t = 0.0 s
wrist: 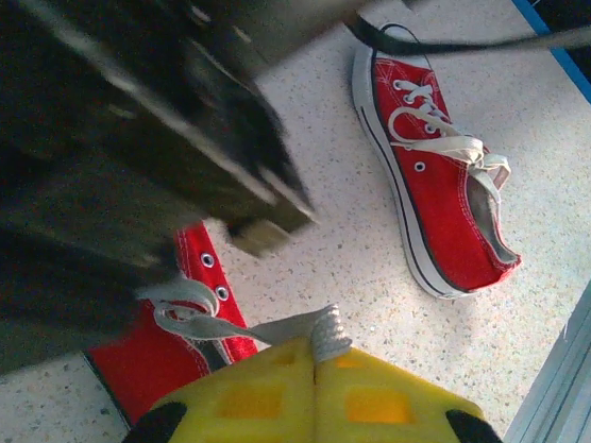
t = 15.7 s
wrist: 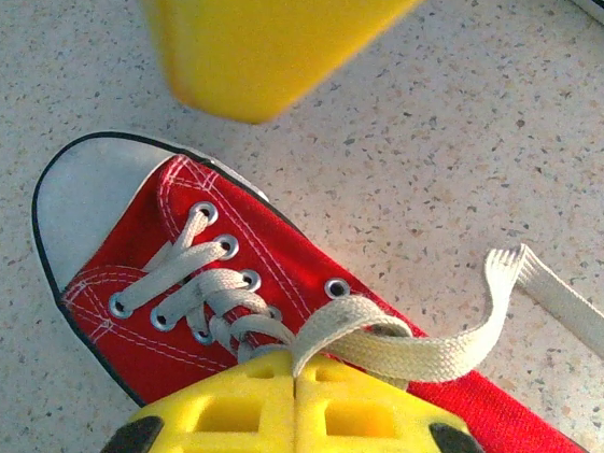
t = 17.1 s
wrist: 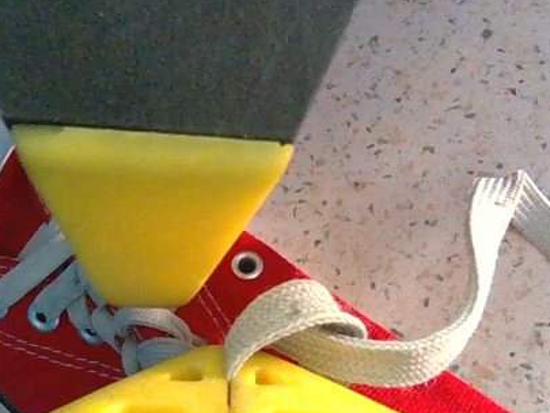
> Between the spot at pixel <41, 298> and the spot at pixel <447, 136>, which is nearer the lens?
The spot at pixel <41, 298>.
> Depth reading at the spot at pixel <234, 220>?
7.3 centimetres.
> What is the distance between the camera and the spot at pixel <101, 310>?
12.6 centimetres.
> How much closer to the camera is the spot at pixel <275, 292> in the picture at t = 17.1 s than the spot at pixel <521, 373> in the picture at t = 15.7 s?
6.6 centimetres.
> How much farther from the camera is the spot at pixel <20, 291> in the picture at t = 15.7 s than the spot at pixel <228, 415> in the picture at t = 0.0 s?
12.3 centimetres.
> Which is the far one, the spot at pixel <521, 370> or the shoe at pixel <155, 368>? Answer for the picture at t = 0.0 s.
The spot at pixel <521, 370>.
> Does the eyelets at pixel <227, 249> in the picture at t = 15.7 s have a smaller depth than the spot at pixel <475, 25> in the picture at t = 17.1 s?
Yes.
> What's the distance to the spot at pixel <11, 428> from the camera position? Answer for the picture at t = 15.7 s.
17.4 centimetres.
